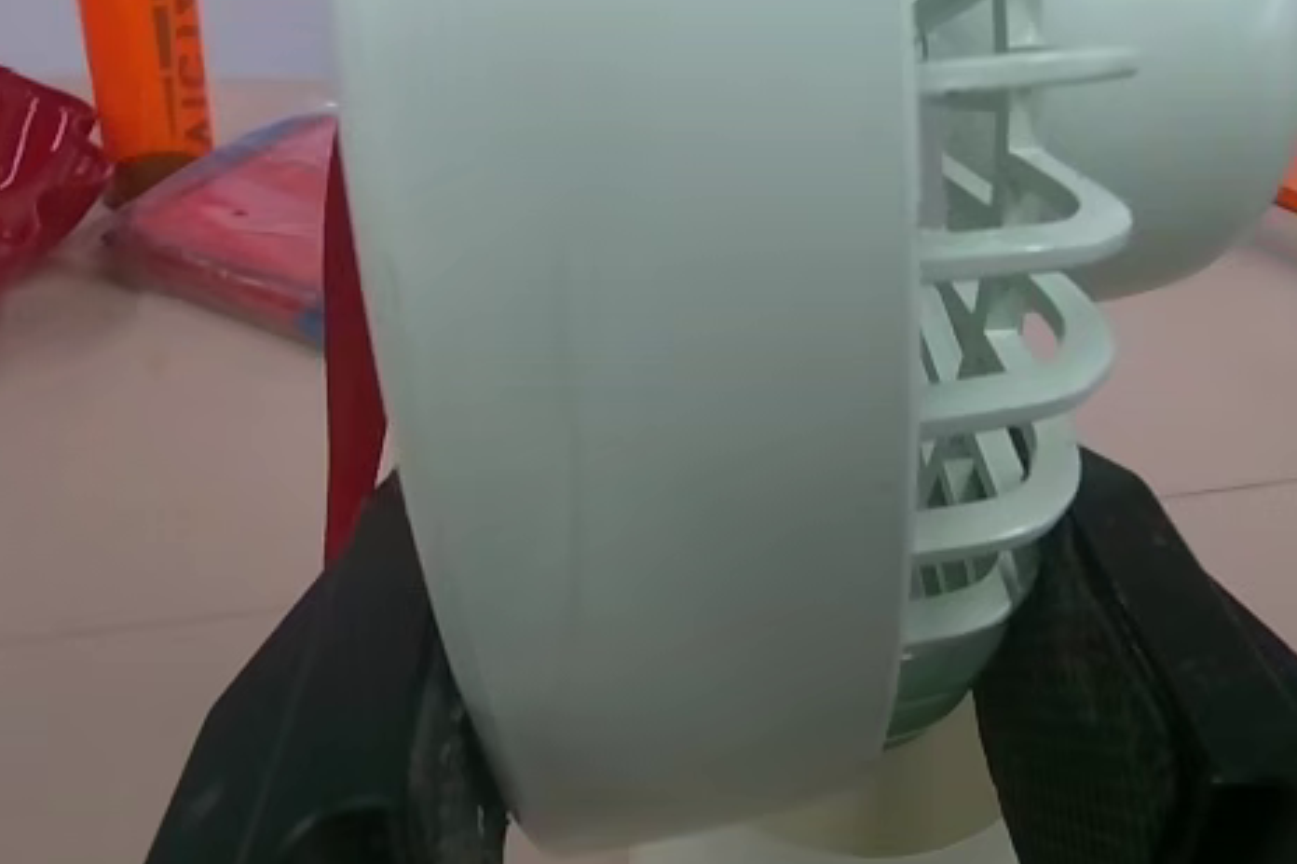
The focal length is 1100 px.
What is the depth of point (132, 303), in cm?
38.5
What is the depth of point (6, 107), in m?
0.43
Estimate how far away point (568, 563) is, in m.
0.06
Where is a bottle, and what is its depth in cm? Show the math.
Position in the image: (138, 18)
Opposite edges: (81, 42), (199, 17)
Size in the image = sqrt((199 - 81)^2 + (42 - 17)^2) = 121 px
Actual size: about 4.3 cm
Depth = focal length * actual size / size in the image = 1100 * 4.3 / 121 = 39.1 cm
